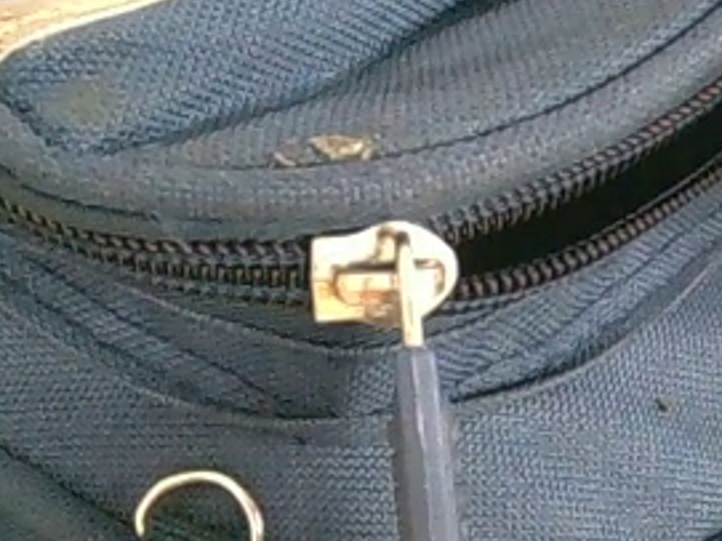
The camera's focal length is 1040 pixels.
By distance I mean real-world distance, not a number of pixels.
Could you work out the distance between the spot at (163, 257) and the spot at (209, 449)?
2.2 cm
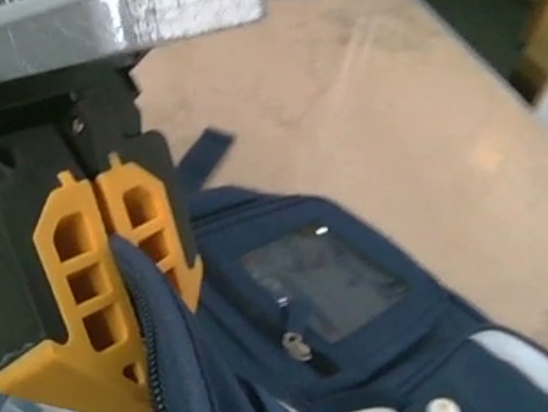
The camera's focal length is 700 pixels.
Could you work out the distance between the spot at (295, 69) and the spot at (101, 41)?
59.2 cm
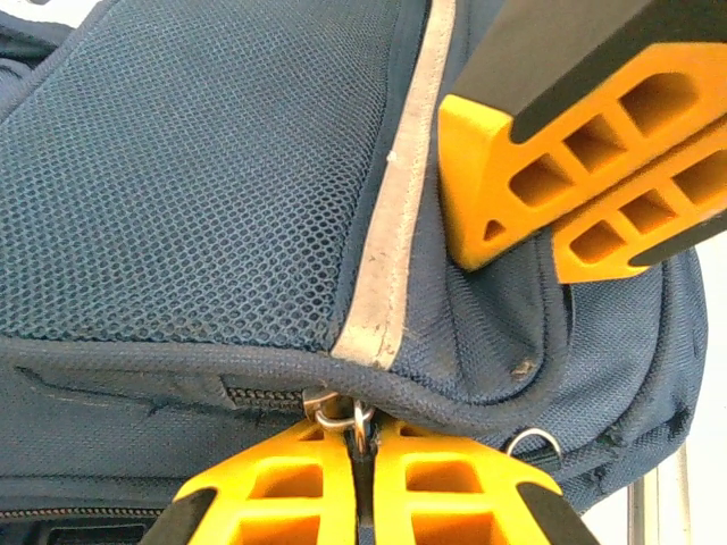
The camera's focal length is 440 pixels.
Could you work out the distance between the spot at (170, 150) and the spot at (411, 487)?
8.2 cm
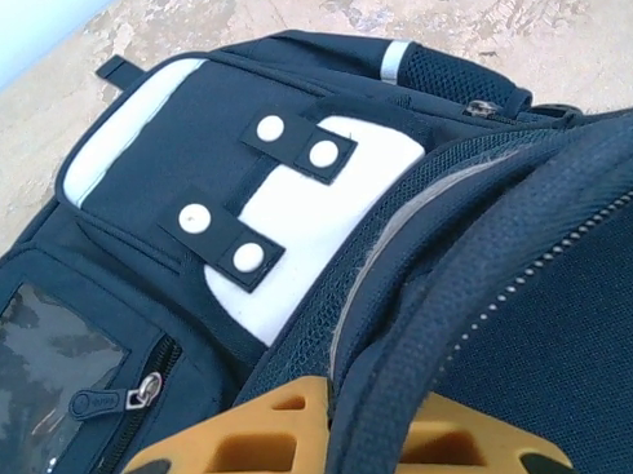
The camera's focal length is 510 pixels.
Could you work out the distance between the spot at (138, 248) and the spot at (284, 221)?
7.8 cm
